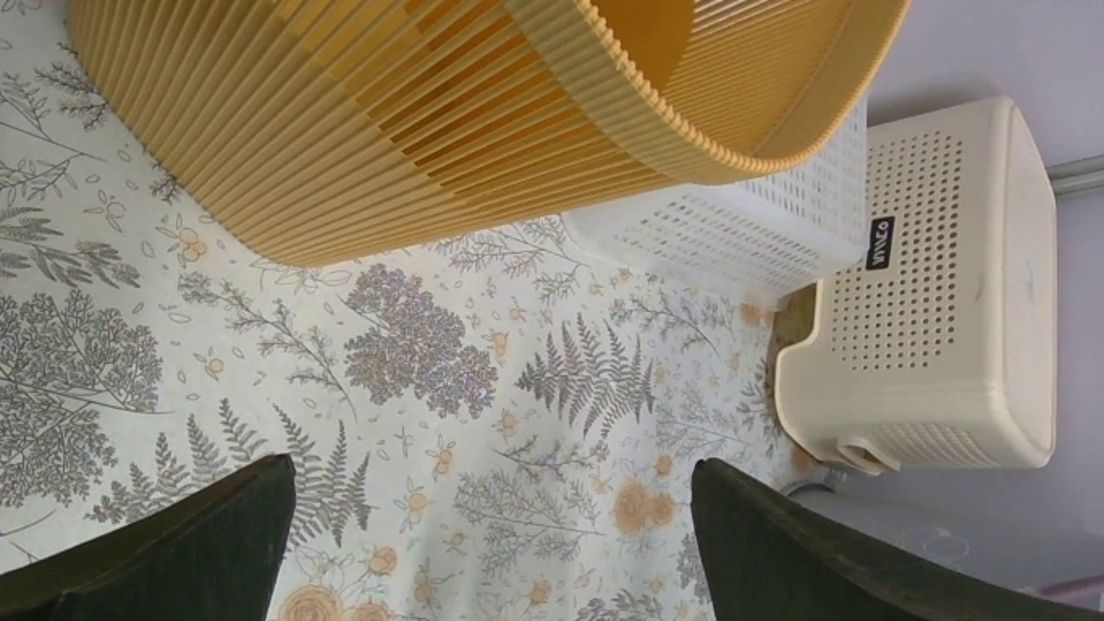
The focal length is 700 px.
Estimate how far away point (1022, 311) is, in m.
0.653
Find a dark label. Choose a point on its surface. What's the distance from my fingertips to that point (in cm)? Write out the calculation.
Where the fingertips would meet: pixel (494, 470), depth ≈ 14.9 cm
Dark label: pixel (883, 246), depth ≈ 68.4 cm
Forward = object depth − fingertip depth = 68.4 − 14.9 = 53.5 cm
Right of the fingertips ≈ 37.8 cm
Down from the fingertips ≈ -15.4 cm
Total distance = √(forward² + right² + down²) = √(53.5² + 37.8² + (-15.4)²) = 67.3 cm
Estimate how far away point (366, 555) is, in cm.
44.0
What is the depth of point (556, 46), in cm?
15.9
